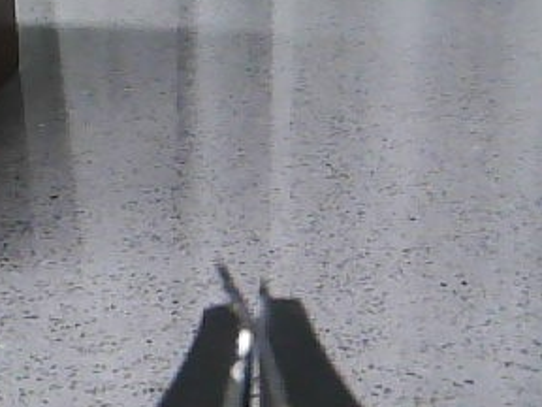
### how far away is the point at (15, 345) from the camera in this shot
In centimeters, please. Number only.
29.2

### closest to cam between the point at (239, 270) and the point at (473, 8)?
point at (239, 270)

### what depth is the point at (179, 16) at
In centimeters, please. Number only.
65.0

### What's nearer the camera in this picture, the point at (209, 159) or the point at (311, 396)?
point at (311, 396)

